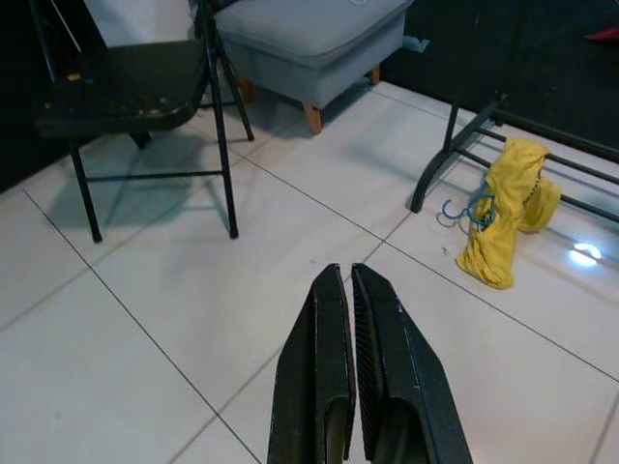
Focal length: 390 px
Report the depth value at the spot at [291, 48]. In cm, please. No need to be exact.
102 cm
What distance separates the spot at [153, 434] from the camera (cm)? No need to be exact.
77 cm
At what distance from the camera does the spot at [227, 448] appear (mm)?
743 mm
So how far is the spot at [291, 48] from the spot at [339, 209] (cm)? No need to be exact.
44 cm
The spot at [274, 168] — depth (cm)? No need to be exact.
120 cm
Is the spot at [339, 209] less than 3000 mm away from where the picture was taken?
yes
